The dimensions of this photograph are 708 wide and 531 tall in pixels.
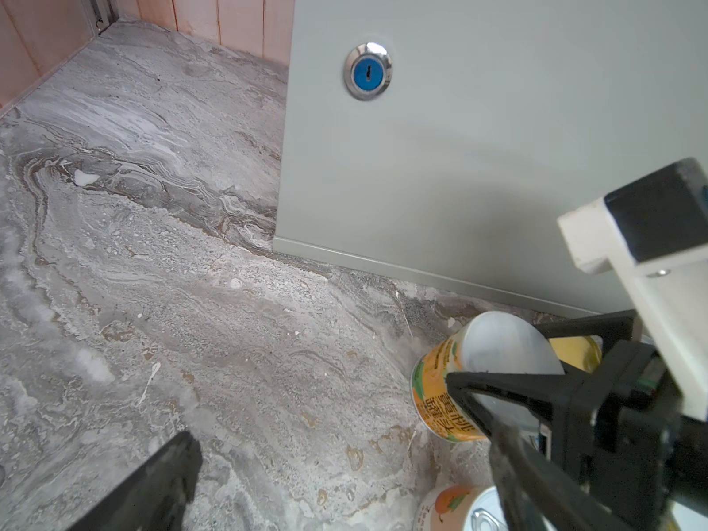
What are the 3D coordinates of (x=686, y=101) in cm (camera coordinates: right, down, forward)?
(17.8, -8.2, 17.0)

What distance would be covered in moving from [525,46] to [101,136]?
0.390 meters

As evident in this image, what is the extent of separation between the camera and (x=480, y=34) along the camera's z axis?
151 millimetres

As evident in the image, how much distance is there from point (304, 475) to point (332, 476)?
0.020 metres

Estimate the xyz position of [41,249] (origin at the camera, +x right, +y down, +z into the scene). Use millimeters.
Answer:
(-259, -12, 235)

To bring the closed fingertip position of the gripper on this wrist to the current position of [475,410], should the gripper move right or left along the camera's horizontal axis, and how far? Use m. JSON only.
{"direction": "right", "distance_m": 0.079}

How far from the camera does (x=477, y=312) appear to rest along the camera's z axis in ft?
1.073

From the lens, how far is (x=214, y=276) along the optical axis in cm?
26.5

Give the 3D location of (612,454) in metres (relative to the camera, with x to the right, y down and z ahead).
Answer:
(0.103, 0.070, 0.121)

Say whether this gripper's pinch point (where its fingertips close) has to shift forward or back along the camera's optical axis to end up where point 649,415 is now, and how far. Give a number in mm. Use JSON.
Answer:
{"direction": "forward", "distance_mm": 23}

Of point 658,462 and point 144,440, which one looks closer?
point 658,462

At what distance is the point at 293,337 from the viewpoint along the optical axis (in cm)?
25.7

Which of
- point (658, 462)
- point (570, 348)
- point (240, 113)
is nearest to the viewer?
point (658, 462)

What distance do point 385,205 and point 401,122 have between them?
0.216 ft

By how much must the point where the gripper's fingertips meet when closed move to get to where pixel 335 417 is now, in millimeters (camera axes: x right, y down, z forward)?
(-11, 60, 141)

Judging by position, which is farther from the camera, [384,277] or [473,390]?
[384,277]

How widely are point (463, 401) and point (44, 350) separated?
292 mm

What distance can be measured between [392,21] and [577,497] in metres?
0.180

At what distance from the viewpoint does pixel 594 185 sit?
0.709 ft

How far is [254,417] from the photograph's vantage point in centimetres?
21.8

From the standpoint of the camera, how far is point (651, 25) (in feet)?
0.479

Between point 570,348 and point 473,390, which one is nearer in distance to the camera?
point 473,390

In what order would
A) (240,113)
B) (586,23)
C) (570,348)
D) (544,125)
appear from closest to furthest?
(586,23) → (544,125) → (570,348) → (240,113)

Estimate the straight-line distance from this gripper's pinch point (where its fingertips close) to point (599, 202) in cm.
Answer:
14.4

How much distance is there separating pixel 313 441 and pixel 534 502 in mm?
179

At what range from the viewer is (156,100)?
0.360m

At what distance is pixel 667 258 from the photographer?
0.400 feet
